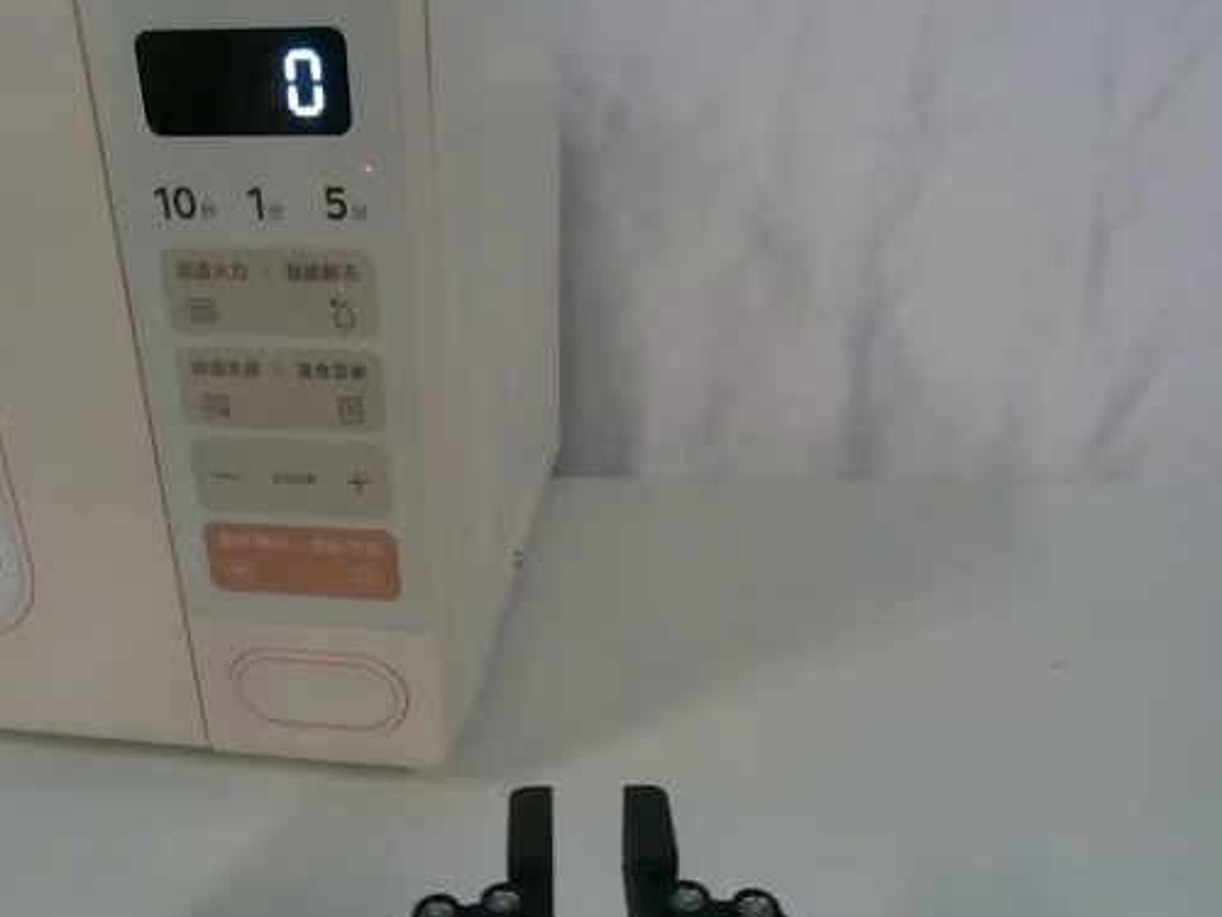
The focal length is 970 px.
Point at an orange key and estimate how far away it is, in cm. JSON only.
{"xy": [306, 566], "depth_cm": 29.1}
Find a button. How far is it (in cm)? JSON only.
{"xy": [326, 693], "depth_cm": 31.2}
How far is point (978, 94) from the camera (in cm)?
53.1
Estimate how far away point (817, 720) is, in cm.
35.4
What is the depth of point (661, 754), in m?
0.34
